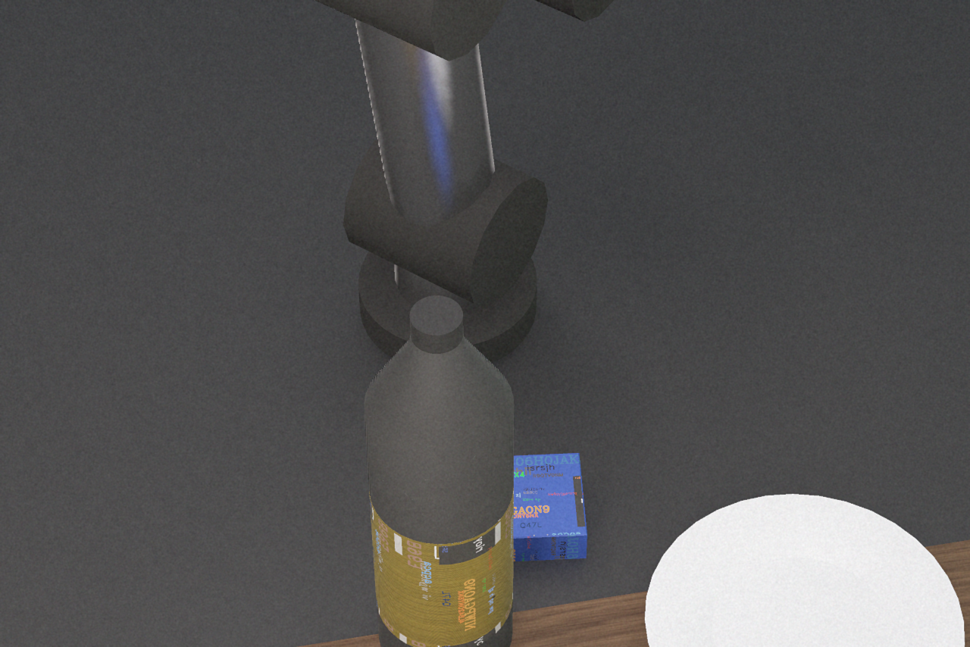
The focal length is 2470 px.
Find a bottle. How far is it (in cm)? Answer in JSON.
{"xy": [441, 488], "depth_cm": 143.2}
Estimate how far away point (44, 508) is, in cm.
168.7
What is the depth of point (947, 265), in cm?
183.3
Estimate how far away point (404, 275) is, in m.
1.75
